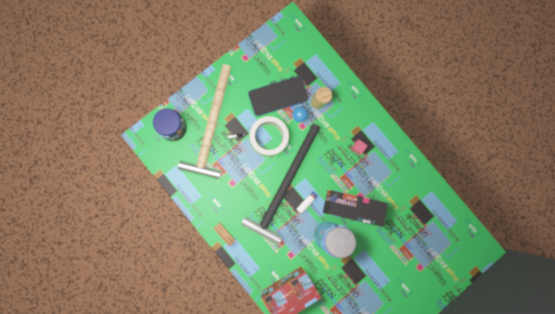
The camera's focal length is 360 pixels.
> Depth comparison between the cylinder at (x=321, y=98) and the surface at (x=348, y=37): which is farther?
Probably the surface at (x=348, y=37).
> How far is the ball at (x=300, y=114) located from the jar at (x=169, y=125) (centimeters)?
roughly 34 cm
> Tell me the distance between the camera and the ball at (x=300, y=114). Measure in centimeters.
It's about 94 cm away.
